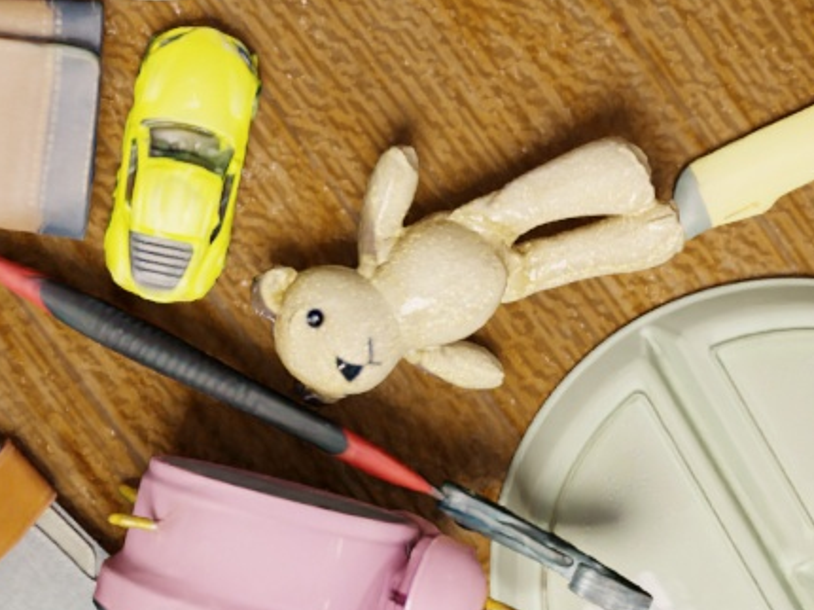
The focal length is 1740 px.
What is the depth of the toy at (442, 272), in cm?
63.8
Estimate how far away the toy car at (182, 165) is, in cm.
65.1
